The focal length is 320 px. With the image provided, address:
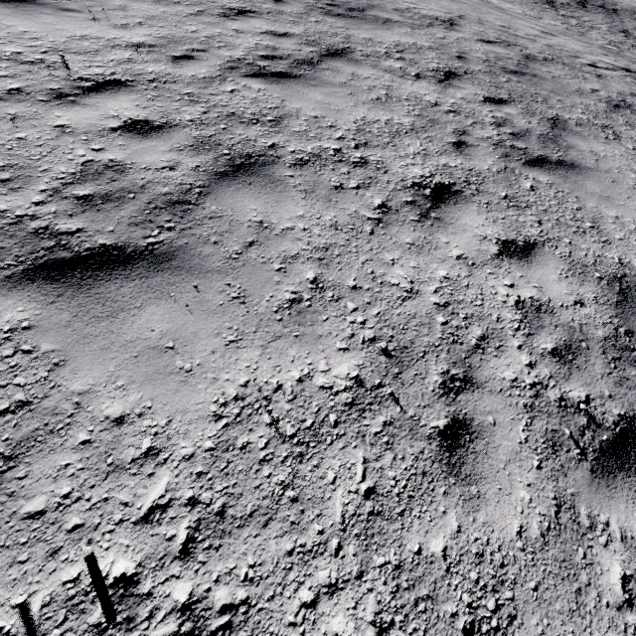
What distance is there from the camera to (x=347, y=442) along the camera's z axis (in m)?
1.93

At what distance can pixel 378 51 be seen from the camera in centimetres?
615

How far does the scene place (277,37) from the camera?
18.6 ft

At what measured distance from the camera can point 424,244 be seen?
10.1ft

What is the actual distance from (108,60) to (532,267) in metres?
5.73

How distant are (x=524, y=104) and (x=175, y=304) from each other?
23.6ft

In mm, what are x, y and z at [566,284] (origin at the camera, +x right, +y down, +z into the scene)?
(2465, -330, 3148)

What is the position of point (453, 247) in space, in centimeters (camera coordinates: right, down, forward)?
(134, -69, 314)

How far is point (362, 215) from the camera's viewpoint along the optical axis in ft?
10.4

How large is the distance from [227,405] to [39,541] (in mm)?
1003

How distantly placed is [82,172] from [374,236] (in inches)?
106

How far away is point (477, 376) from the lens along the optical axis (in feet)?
7.70

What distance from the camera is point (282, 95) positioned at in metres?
4.34

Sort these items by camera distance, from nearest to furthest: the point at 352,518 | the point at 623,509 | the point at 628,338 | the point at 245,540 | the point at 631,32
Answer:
the point at 245,540
the point at 352,518
the point at 623,509
the point at 628,338
the point at 631,32

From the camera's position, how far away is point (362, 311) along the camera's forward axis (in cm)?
252

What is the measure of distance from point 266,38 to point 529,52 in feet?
24.3

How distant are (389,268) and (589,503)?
6.85 feet

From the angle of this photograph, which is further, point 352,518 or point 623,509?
point 623,509

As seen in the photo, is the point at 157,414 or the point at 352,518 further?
the point at 157,414

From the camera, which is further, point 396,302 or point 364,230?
point 364,230

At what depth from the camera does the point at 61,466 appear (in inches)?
64.6

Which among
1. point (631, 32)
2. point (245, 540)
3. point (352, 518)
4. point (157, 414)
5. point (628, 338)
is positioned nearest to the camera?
point (245, 540)

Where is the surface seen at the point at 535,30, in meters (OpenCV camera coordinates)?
(7.51, -9.95, 11.00)
